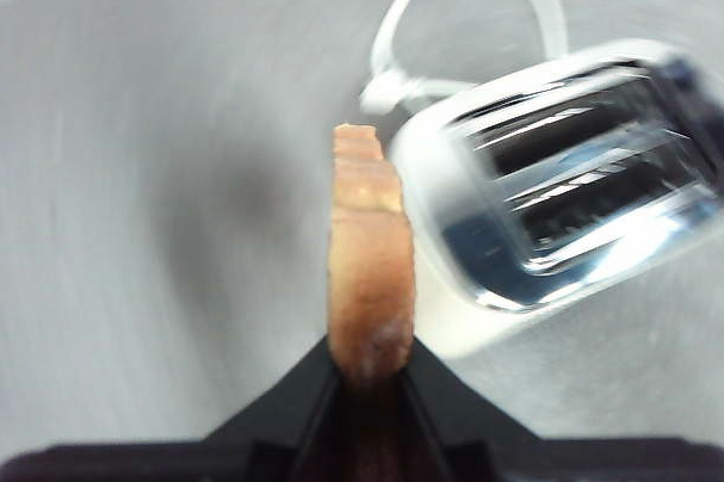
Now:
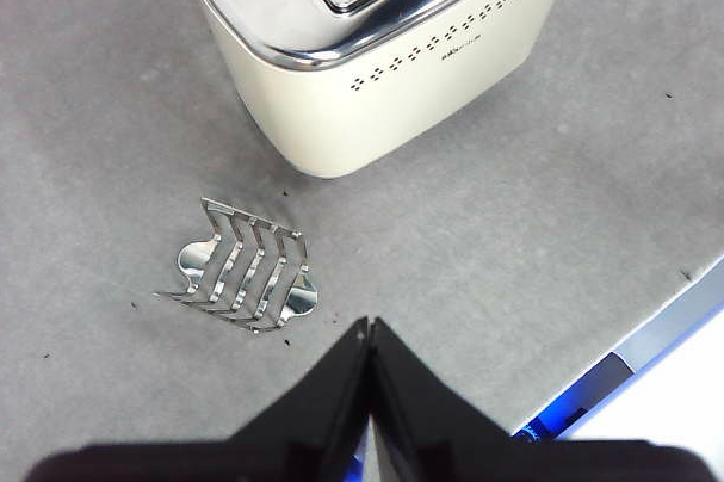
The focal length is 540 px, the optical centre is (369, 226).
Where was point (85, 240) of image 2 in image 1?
[201, 382]
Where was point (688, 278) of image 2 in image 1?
out of view
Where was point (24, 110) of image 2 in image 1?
[154, 237]
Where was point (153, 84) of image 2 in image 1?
[279, 230]
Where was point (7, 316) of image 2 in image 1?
hidden
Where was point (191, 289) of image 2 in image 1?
hidden
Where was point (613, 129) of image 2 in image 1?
[697, 343]
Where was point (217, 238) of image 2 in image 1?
hidden
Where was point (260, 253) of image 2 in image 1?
hidden
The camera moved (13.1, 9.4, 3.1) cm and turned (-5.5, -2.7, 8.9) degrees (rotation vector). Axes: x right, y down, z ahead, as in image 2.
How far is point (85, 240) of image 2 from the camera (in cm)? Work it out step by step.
Match in image 1: (201, 382)
Lens distortion: small
Without the rotation = (201, 382) rotated by (5.5, 2.7, -8.9) degrees = (253, 347)
Parallax in x = 253 - 85 = 168 px
Pixels from centre = 253 - 369 = -116 px
Depth = (focal length * move right - pixels from centre * move ahead) / parallax = (540 * 13.1 - (-116) * 3.1) / 168 = (7074 - (-359.6)) / 168 = 7433.6 / 168 = 44.2 cm
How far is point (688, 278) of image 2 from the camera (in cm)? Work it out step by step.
Match in image 1: out of view, so can't triangulate
Depth ~ 43.4 cm
